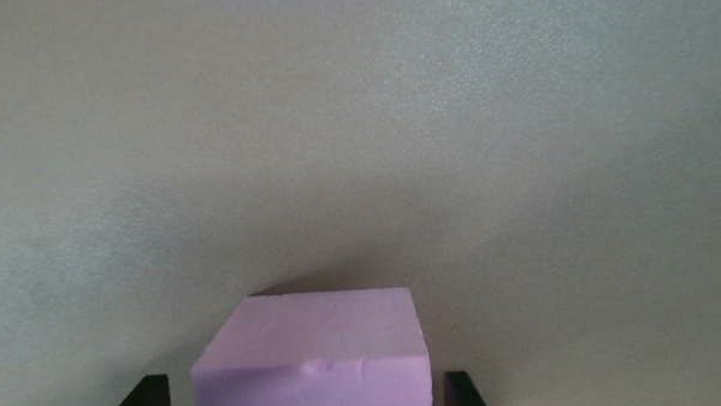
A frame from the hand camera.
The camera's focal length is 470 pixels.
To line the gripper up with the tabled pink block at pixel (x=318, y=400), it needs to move 0.5 cm to the right.
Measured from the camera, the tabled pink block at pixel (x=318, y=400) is 11.5 cm away.
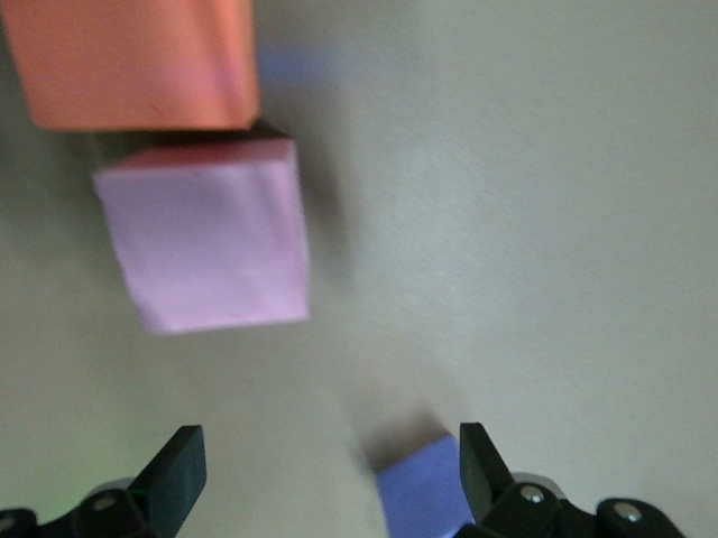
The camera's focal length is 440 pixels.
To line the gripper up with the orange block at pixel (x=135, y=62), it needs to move 5.4 cm to the left.
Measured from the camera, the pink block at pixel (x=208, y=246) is 14.3 cm away.
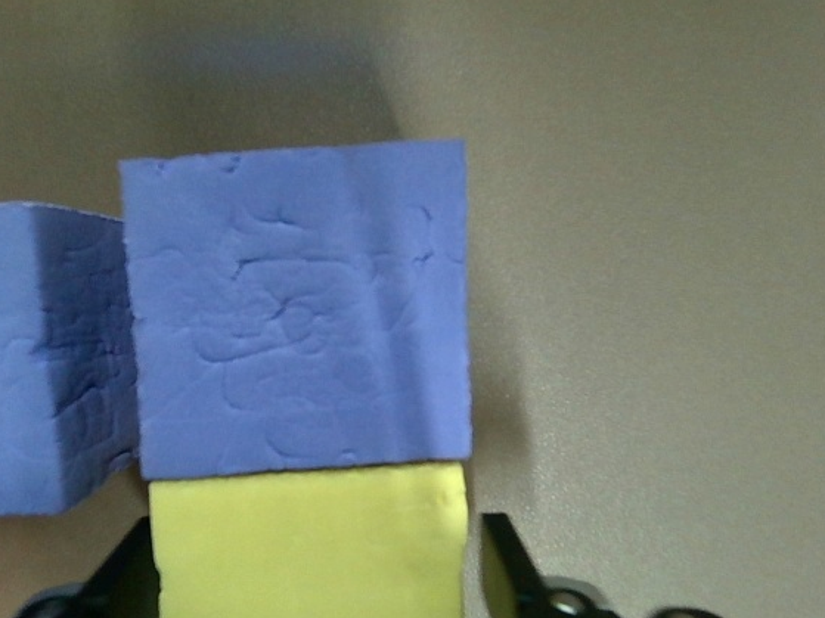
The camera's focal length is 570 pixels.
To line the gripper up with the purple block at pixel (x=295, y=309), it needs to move 0.2 cm to the left.
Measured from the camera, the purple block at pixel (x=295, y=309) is 10.3 cm away.
